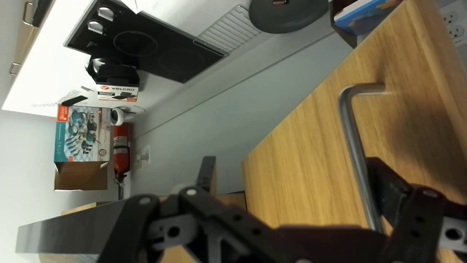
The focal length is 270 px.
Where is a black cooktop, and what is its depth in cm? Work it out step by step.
Location: (158, 48)
Endpoints: (81, 20), (215, 62)
Span in pixels = √((215 - 81)² + (62 - 20)²) = 140 px
True span ≈ 49.9 cm
Depth = focal length · true span / span in pixels = 270 · 49.9 / 140 = 96.2 cm
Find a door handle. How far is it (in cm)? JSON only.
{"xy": [359, 164], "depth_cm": 14.7}
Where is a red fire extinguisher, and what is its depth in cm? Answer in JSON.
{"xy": [120, 154], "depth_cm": 161.8}
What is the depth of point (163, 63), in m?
1.097
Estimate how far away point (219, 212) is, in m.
0.095
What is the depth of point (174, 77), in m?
1.214
